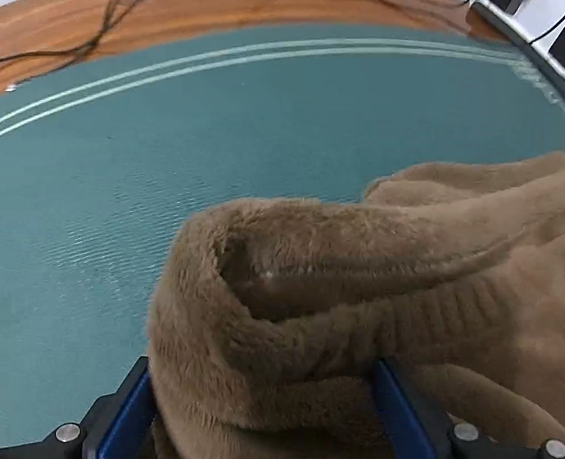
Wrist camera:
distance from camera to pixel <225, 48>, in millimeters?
236 millimeters

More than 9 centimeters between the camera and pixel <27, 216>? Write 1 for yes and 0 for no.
1

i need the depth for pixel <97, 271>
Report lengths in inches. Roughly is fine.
6 inches

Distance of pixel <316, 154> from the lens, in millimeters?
196 millimeters

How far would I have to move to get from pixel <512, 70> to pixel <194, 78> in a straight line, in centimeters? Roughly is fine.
39 centimeters

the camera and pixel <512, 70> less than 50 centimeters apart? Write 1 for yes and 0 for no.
1

